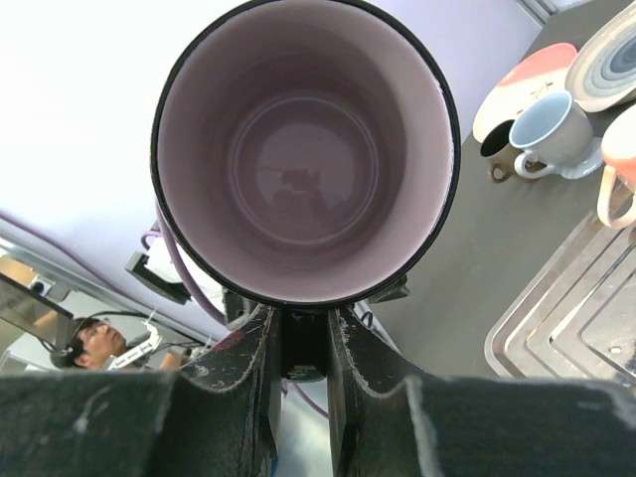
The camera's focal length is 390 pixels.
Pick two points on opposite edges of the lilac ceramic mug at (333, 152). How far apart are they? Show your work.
Physical size ~ 8.9 cm
Endpoints: (151, 152), (458, 152)
Apparent size = 458 - 151 = 307 px
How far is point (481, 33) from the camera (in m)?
0.82
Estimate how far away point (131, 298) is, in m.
0.83
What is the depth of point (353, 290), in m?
0.12
